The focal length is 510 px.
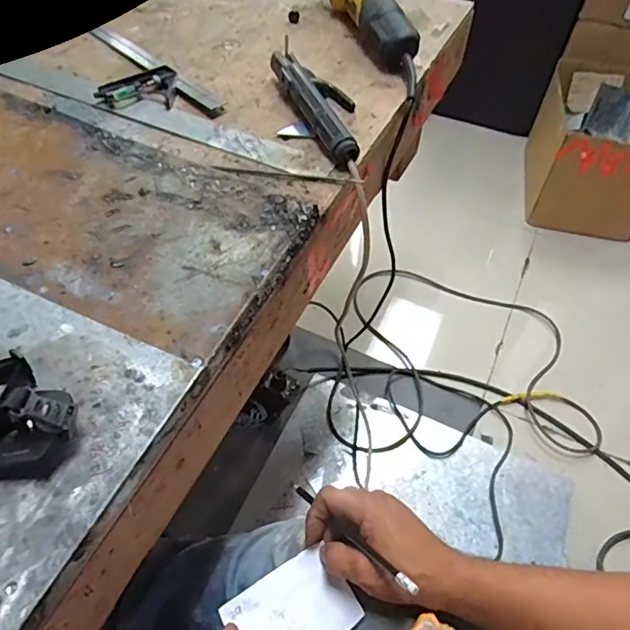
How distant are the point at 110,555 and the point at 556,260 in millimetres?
1482

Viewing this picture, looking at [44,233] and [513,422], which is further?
[513,422]

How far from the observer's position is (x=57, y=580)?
300 millimetres

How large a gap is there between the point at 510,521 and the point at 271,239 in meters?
0.79

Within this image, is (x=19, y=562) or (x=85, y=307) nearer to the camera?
(x=19, y=562)

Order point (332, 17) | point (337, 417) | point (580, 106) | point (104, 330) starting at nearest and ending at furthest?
point (104, 330)
point (332, 17)
point (337, 417)
point (580, 106)

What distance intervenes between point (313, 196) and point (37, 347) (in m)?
0.29

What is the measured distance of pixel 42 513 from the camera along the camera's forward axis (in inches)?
12.55

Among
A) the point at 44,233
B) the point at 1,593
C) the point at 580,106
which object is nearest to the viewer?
the point at 1,593

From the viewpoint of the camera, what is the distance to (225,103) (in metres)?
0.62

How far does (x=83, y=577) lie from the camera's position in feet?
1.08

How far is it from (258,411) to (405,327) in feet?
4.38

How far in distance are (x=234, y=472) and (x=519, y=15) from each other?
155.3 cm

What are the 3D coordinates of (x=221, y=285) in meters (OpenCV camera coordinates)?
(-0.079, -0.025, 0.434)

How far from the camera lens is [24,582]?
29.6 cm

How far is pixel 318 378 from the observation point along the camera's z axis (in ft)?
3.84

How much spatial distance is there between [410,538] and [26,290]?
37.7cm

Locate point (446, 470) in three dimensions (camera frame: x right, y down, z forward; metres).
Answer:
(0.263, 0.312, 1.030)

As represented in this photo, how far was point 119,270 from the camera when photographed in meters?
0.45

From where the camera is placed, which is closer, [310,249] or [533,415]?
[310,249]

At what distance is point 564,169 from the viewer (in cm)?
129.7

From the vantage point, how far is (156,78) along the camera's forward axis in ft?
2.07

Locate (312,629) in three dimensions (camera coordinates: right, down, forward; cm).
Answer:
(-0.2, 26.5, 43.3)
